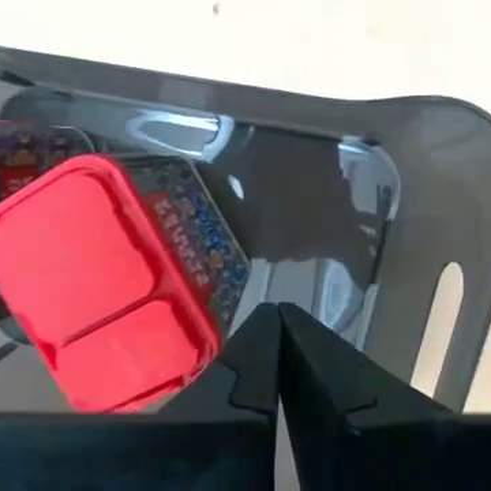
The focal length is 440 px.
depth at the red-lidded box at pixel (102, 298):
0.111 m
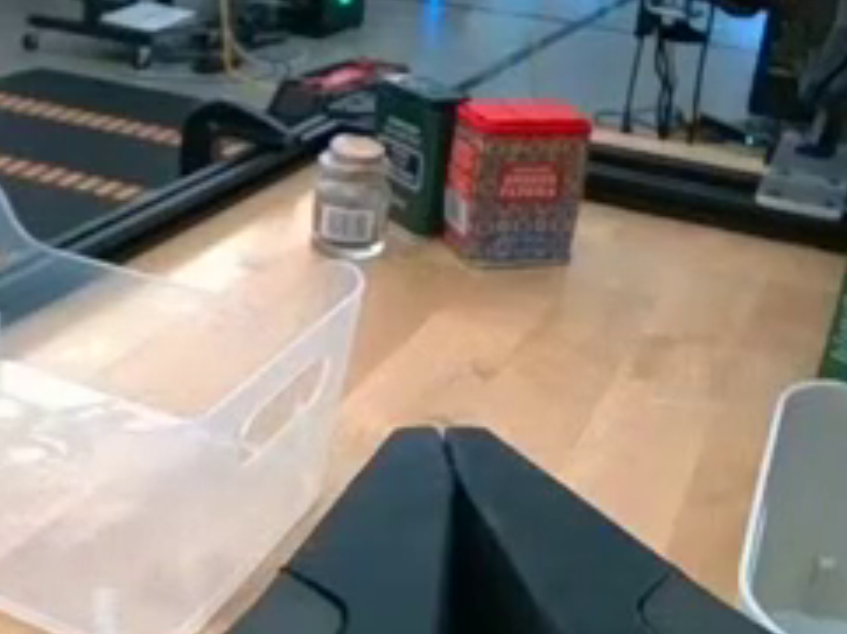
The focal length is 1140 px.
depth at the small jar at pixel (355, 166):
0.595 m
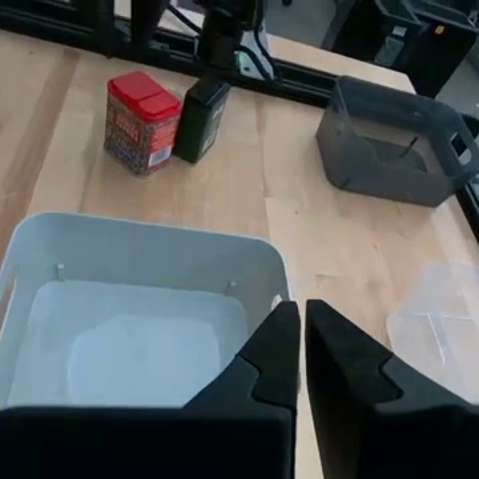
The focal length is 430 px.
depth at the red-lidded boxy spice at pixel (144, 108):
0.397 m
